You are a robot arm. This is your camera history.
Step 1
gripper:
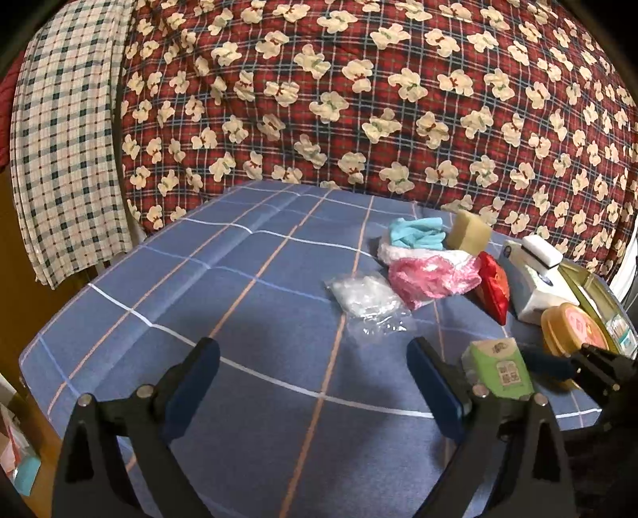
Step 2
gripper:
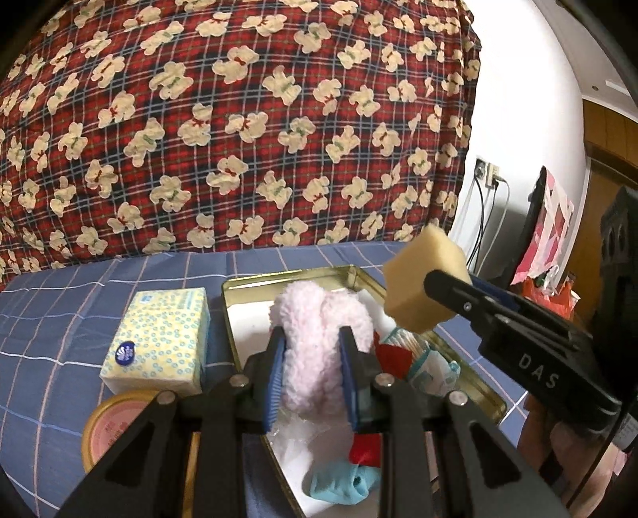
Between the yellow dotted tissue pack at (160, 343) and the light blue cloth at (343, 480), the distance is 17.9 centimeters.
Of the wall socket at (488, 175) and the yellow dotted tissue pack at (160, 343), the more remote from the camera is the wall socket.
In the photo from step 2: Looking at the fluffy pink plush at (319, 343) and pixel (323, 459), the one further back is pixel (323, 459).
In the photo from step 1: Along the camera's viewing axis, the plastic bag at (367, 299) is 19.6 centimeters out.
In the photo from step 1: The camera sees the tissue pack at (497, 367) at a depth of 12.5 centimeters.
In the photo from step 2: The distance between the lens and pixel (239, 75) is 29.3 centimeters.
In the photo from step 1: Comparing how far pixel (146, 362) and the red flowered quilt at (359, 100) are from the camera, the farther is the red flowered quilt at (359, 100).
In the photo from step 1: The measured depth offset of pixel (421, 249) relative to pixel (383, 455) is 14.2 centimeters.
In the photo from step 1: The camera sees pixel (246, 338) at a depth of 17.3 centimeters.
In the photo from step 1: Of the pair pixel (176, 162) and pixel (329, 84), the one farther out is pixel (176, 162).
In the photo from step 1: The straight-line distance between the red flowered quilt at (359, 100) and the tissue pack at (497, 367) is 47.0 centimeters.
